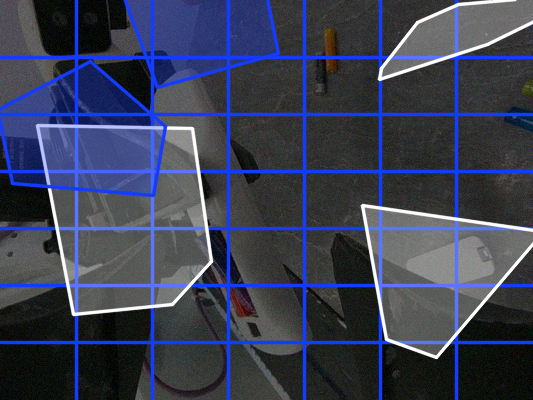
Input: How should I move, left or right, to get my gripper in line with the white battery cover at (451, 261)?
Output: Right.
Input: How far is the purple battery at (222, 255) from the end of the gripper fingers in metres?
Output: 0.016 m.
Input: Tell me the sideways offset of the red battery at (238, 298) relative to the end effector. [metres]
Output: Left: 0.004 m.
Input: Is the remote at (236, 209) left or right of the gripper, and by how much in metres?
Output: Left: 0.004 m.
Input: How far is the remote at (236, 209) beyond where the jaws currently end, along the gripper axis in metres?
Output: 0.013 m.
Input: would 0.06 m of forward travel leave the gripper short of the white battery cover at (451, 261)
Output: No.
